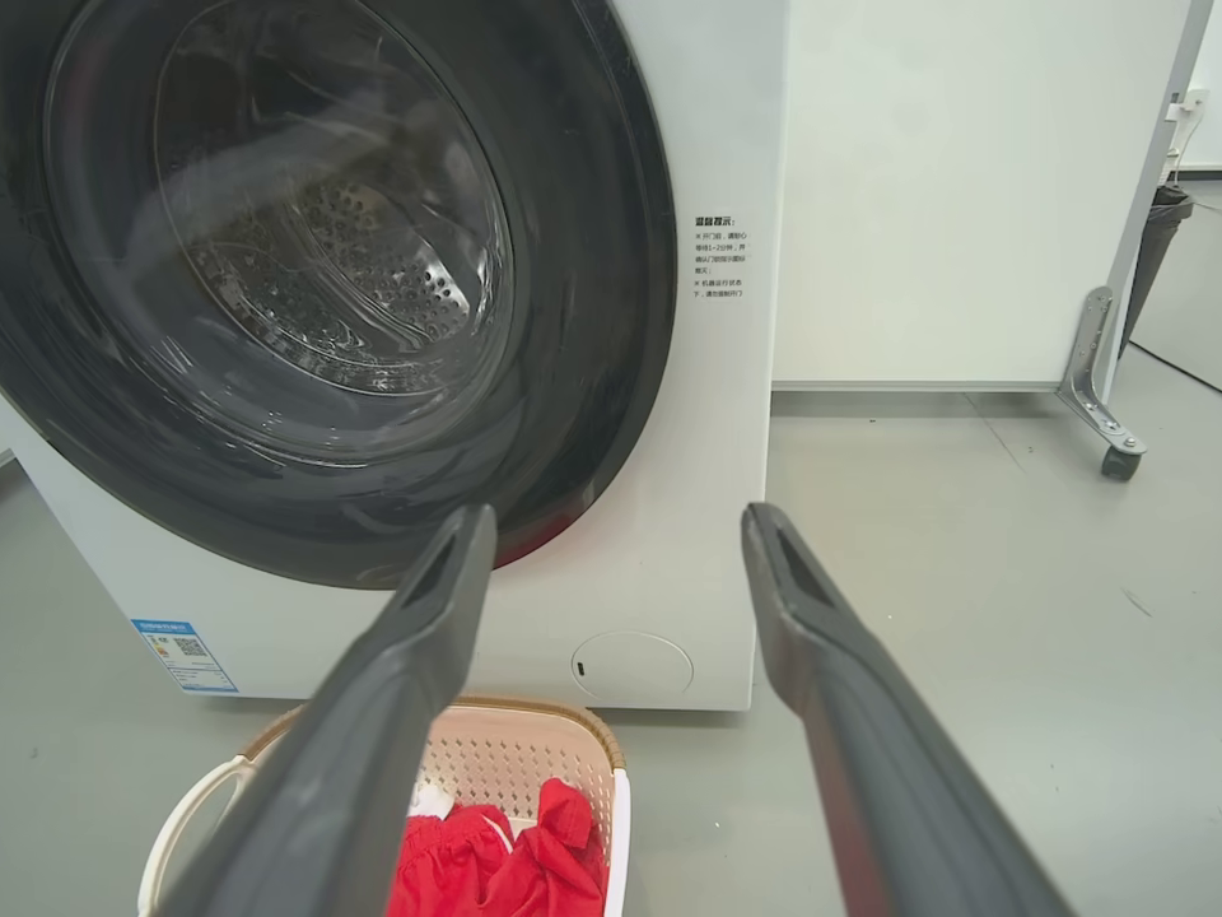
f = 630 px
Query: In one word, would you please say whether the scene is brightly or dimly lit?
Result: Brightly
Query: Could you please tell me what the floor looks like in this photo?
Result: The floor is a smooth, slightly shiny grey surface.
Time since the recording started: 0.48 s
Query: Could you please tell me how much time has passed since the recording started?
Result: 0.48 seconds have passed since the recording started.
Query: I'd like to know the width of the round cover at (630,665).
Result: About 0.105 m
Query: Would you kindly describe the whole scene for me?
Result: A white front-loading washing machine with a large dark round door stands on a grey floor, with a basket holding red and white fabric in front of it. Two dark gripper fingers reach in from the bottom of the view. To the right is a white panel on a metal stand with a caster, and part of a dark bin is visible behind it.
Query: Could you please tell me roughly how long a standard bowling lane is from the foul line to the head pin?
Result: About 18 metres (60 feet)
